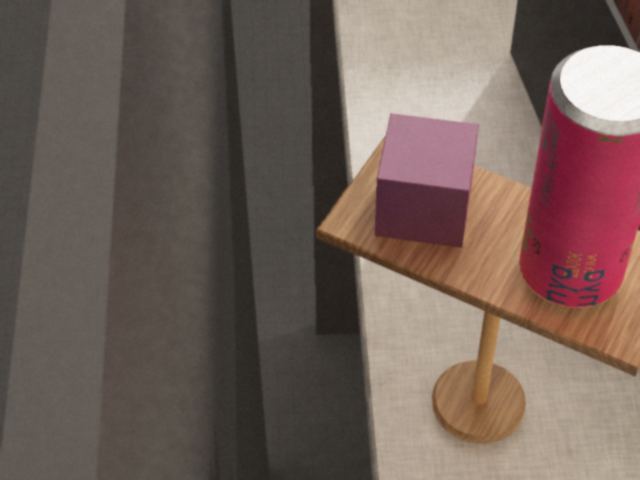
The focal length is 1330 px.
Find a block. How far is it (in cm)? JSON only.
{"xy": [425, 180], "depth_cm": 65.5}
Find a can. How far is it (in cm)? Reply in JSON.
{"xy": [585, 180], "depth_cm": 58.5}
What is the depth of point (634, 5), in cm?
84.6
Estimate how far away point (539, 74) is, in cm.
94.5
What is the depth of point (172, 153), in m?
0.489
